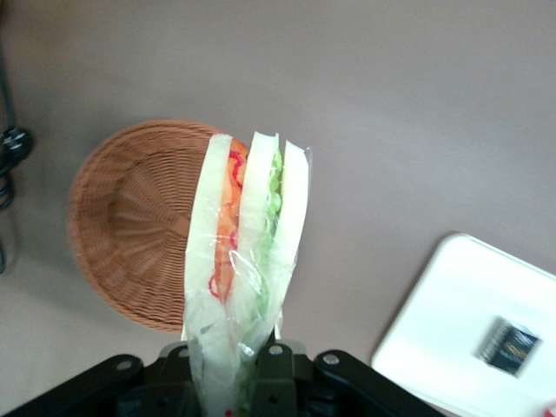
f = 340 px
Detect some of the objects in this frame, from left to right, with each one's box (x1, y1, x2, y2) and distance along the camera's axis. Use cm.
brown wicker basket: [69, 120, 220, 333]; 48.4 cm
white plastic tray: [373, 235, 556, 417]; 53.0 cm
small black packet: [477, 318, 539, 376]; 50.9 cm

